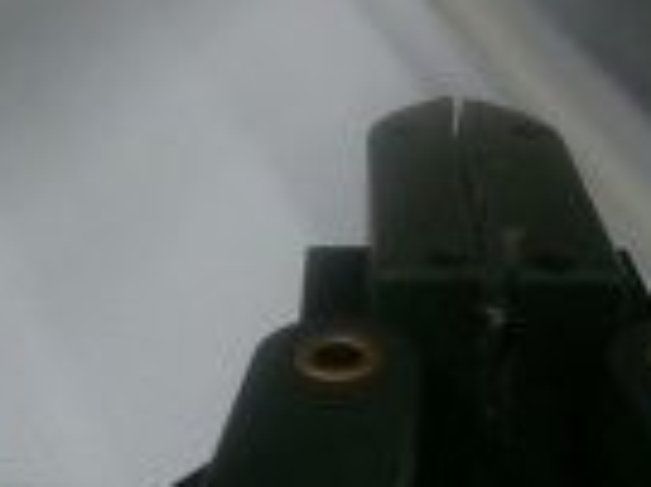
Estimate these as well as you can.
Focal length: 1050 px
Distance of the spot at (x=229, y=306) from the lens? 24.9 cm
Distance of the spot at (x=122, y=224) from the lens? 26.3 cm
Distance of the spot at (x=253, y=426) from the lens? 6.8 cm
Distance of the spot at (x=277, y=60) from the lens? 28.5 cm
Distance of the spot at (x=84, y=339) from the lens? 24.9 cm
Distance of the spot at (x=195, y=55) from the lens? 28.9 cm
